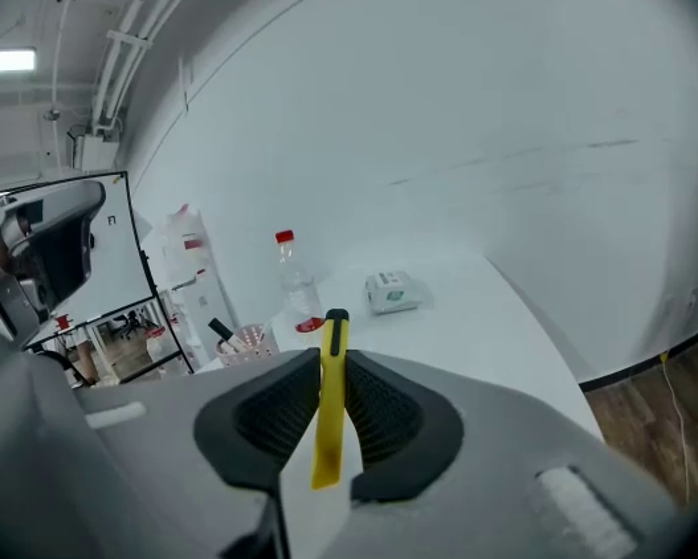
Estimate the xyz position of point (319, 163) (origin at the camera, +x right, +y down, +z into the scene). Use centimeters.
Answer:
(-10.9, -44.7, 68.9)

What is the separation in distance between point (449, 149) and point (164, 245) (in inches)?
60.85

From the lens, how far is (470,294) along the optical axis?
41.9 centimetres

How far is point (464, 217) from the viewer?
1.942 ft

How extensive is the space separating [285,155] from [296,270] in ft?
2.127

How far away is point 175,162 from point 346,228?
145.3cm

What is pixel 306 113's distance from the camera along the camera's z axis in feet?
2.048

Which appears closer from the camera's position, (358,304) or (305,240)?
(358,304)

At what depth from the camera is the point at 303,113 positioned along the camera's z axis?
0.627 meters

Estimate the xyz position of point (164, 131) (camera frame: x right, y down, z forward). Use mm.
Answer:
(-1488, -1160, 970)

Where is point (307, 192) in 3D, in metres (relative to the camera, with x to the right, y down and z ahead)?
(-0.165, -0.352, 0.753)

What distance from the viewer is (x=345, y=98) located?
0.559 meters

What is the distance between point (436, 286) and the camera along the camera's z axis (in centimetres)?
50.0

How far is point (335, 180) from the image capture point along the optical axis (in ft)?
2.284

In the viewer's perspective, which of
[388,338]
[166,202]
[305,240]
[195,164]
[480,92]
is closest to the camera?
[388,338]

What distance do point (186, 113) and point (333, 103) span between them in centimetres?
118.4

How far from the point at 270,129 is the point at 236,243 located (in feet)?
2.081

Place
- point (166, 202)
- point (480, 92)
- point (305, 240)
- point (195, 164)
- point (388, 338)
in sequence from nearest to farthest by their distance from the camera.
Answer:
point (388, 338)
point (480, 92)
point (305, 240)
point (195, 164)
point (166, 202)

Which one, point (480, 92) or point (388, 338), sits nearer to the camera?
point (388, 338)

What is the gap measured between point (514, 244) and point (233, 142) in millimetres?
1306

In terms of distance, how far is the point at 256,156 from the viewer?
774 millimetres

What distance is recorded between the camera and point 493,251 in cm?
59.4

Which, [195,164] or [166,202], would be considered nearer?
[195,164]
